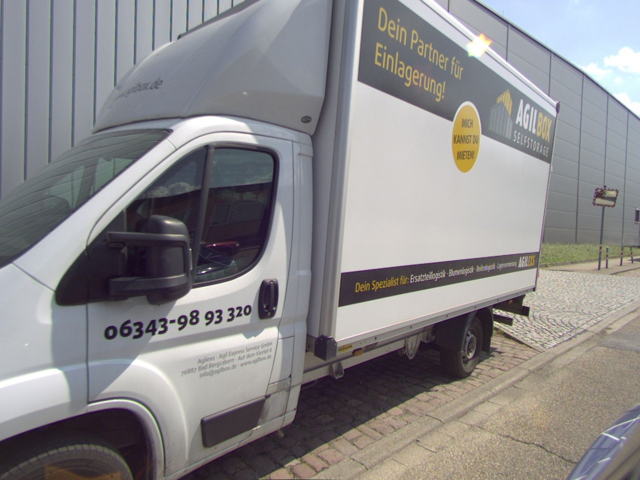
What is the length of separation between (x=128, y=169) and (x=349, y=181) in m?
1.24

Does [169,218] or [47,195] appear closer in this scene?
[169,218]

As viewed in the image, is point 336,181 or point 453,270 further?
point 453,270

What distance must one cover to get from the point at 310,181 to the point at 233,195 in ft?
2.45

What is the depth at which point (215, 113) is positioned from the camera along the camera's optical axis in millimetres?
1993

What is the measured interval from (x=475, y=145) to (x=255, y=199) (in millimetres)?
2438

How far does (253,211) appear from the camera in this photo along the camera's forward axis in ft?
6.97

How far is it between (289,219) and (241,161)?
42 cm

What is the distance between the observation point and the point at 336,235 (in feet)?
8.10

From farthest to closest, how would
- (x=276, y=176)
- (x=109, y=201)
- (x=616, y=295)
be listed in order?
(x=616, y=295)
(x=276, y=176)
(x=109, y=201)

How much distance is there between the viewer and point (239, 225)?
207cm

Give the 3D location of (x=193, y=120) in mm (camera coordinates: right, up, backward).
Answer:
(-621, 568, -1913)

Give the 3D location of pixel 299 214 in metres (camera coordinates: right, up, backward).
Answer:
(-0.12, 0.15, -2.39)

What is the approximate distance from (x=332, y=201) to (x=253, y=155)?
0.61 metres

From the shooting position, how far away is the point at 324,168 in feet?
8.46

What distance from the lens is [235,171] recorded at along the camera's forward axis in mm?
2092

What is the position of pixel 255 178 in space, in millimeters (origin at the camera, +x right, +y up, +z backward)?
(-345, 314, -2091)

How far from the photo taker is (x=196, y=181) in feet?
6.14

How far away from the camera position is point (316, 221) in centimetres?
263

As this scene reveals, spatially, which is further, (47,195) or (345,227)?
(47,195)

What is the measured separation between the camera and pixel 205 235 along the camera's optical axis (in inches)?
78.1

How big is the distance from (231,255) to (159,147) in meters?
0.63

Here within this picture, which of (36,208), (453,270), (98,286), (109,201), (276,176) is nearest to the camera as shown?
(109,201)
